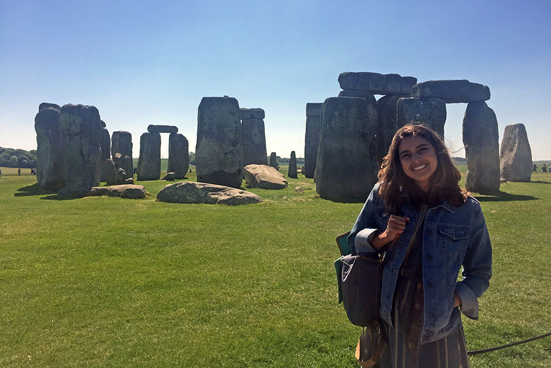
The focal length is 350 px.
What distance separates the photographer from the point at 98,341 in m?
2.87

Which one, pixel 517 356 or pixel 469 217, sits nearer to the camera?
pixel 469 217

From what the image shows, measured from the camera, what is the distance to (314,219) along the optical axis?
23.8ft

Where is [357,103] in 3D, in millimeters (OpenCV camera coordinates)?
(2534, -2478, 10859)

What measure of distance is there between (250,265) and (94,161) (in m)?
9.54

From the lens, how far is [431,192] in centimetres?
158

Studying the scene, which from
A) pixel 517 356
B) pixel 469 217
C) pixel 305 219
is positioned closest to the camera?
pixel 469 217

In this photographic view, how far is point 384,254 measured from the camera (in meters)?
1.71

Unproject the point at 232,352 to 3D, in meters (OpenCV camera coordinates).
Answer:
(-0.33, 1.30, 2.72)

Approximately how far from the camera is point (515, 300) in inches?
141

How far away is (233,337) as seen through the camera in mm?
2920

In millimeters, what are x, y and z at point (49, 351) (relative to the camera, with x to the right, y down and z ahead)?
(-1751, 1296, 2730)

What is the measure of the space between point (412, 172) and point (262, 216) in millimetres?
6070

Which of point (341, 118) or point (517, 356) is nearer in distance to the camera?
point (517, 356)

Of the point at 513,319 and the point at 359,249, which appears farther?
the point at 513,319

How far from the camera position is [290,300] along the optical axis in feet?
11.7

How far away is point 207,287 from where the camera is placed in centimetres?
386

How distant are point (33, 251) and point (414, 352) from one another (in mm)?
5365

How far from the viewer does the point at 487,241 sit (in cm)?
153

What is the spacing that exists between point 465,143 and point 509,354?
36.3 feet

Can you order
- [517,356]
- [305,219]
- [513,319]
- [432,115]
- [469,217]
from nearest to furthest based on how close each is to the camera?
[469,217]
[517,356]
[513,319]
[305,219]
[432,115]

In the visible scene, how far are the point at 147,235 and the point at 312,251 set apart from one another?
275 centimetres

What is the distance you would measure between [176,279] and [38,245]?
2704mm
